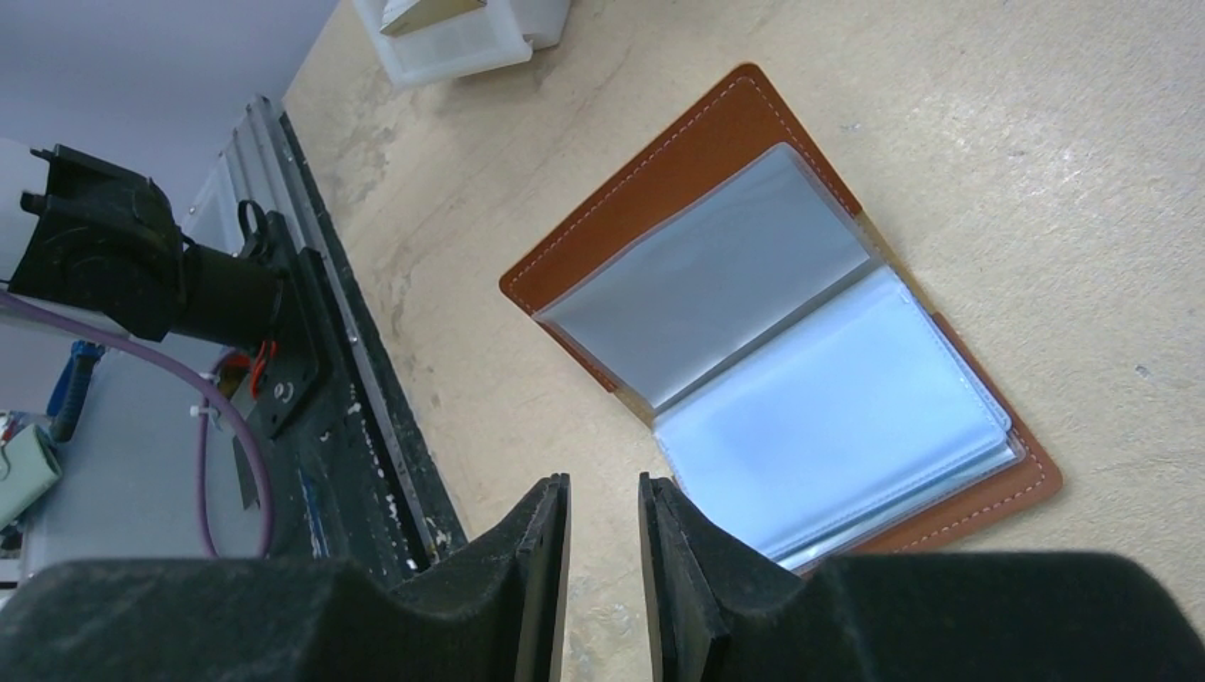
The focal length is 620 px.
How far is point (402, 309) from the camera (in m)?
0.369
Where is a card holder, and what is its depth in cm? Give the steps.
Position in the image: (721, 290)
Endpoints: (666, 452), (907, 272)
Apparent span = sqrt((907 - 666)**2 + (452 - 272)**2) = 301 px
True span ~ 9.9 cm
Distance = focal length * true span / apparent span = 620 * 9.9 / 301 = 20.4 cm
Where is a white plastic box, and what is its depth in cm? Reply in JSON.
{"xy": [488, 39], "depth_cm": 32.6}
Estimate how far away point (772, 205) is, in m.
0.181
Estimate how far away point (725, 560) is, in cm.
8.2
